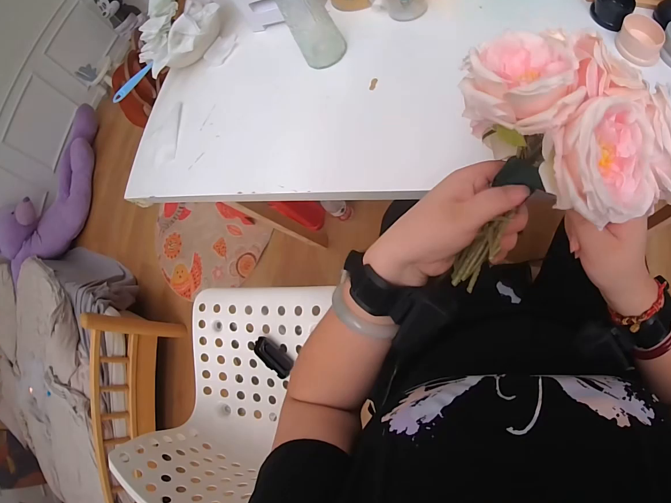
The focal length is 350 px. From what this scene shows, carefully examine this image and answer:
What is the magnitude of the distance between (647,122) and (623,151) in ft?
0.079

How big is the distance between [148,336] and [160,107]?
991mm

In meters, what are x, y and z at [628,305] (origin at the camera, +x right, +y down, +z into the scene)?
(0.233, 0.053, 0.212)

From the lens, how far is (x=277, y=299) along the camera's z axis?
2.748ft

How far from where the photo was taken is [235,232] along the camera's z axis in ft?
4.872

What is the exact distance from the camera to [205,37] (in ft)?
1.980

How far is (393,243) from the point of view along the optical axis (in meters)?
0.275

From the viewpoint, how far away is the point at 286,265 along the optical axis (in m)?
1.326

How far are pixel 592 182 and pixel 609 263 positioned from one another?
107 mm

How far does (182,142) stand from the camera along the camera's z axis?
24.43 inches

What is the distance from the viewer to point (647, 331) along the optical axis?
209 millimetres

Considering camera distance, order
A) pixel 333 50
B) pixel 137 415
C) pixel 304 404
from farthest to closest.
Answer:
pixel 137 415, pixel 333 50, pixel 304 404

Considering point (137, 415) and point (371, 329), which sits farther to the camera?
point (137, 415)

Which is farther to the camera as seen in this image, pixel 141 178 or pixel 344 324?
pixel 141 178

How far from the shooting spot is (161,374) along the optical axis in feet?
4.585

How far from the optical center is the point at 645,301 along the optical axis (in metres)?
0.203

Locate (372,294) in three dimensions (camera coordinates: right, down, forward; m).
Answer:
(0.030, 0.036, 0.292)

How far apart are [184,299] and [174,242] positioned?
29.0 centimetres

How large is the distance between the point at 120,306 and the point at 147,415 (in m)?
0.465

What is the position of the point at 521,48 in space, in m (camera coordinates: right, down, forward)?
(0.112, -0.128, 0.172)

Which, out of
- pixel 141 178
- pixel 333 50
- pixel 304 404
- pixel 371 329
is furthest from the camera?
pixel 141 178

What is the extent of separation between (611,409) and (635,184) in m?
0.173
